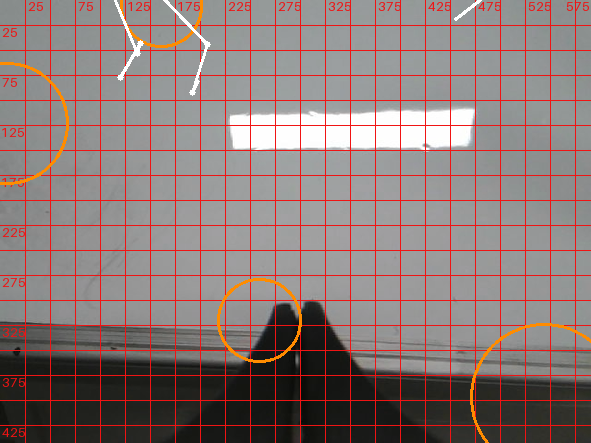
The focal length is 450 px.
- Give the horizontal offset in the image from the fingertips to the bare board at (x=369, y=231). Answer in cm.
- right by 4.5 centimetres
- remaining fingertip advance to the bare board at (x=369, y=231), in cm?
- 15.5 centimetres
